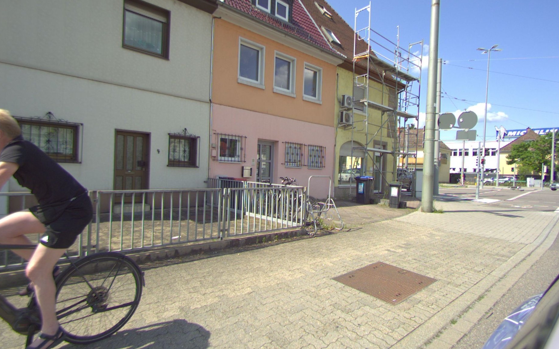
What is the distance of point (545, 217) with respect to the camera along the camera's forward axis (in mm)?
10241

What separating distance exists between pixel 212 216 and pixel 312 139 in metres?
6.34

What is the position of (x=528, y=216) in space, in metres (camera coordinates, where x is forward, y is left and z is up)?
(10.25, -8.34, -1.35)

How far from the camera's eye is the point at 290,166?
1184cm

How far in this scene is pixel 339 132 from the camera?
548 inches

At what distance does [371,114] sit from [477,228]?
9157mm

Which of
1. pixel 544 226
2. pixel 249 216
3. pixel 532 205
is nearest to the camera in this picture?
pixel 249 216

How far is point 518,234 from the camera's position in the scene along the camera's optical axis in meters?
7.25

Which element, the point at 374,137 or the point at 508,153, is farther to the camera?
the point at 508,153

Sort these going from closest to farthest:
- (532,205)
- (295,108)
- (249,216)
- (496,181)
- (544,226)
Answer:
(249,216) < (544,226) < (295,108) < (532,205) < (496,181)

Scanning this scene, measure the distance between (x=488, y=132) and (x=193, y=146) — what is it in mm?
33097

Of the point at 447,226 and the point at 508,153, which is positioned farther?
the point at 508,153

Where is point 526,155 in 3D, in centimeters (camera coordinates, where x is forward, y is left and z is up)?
(4975, -4030, 294)

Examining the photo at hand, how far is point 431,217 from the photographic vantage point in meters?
9.05

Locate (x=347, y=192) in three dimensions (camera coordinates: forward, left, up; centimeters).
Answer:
(1426, -320, -82)

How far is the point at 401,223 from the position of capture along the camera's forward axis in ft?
26.4

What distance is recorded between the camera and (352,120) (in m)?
13.9

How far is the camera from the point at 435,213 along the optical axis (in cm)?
997

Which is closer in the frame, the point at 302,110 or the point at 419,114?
the point at 302,110

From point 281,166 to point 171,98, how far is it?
15.7 ft

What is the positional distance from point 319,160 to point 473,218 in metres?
6.07

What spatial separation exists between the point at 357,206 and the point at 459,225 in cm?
336

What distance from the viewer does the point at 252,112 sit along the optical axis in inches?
418
